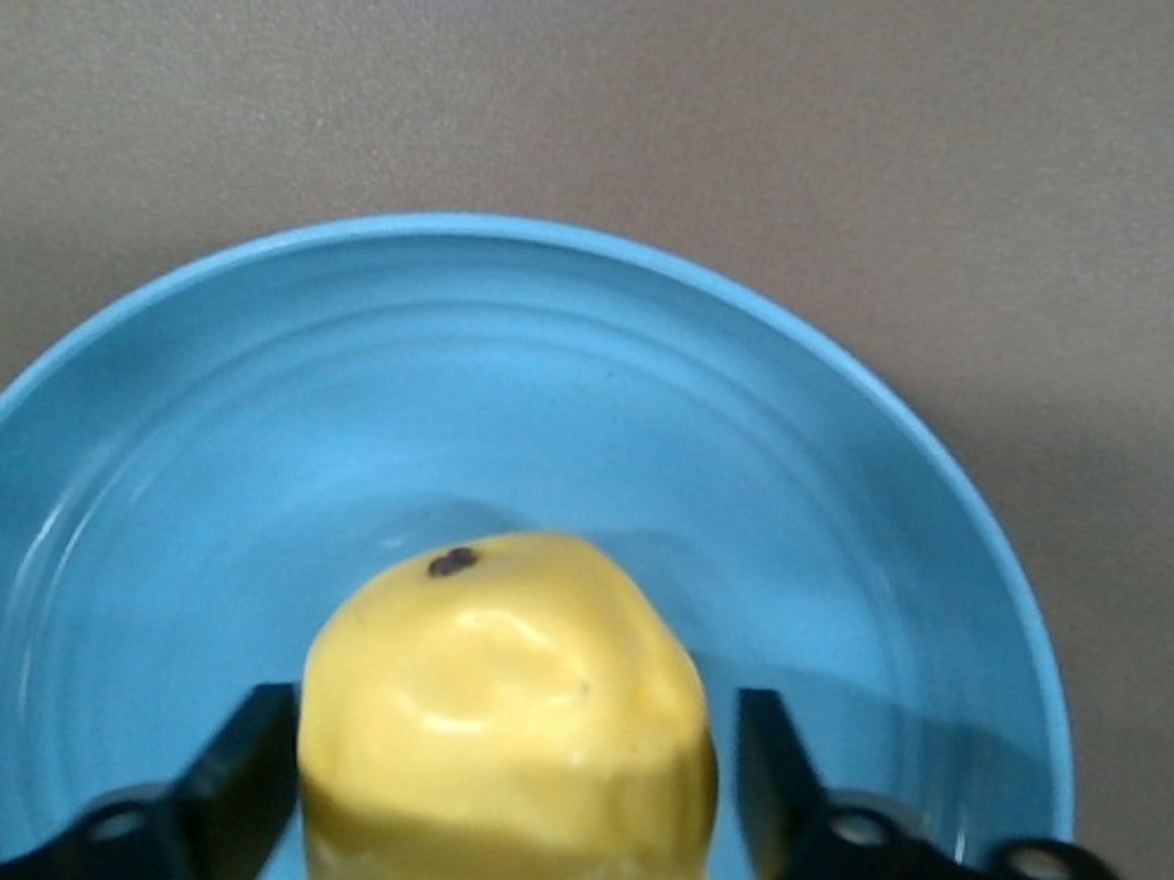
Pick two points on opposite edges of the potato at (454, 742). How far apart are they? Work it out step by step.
True size: about 5.8 cm
Edge pixels: (297, 742), (711, 742)
Size in the image = 711 - 297 = 414 px
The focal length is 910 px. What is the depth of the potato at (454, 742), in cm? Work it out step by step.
Distance from the camera = focal length * true size / size in the image = 910 * 5.8 / 414 = 12.7 cm
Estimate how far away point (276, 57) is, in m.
0.155
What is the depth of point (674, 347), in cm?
14.7
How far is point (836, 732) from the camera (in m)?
0.157
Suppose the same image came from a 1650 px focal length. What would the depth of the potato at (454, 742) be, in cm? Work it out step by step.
Distance from the camera = focal length * true size / size in the image = 1650 * 5.8 / 414 = 23.1 cm
